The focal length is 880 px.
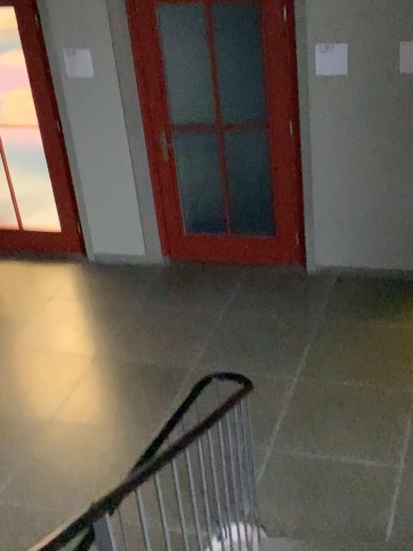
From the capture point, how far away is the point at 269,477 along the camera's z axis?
468 centimetres

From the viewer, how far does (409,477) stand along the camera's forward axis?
14.9ft

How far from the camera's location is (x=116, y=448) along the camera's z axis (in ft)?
16.0

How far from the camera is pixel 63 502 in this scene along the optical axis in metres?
4.59

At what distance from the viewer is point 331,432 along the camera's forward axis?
16.2 ft

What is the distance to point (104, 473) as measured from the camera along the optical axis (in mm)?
4704
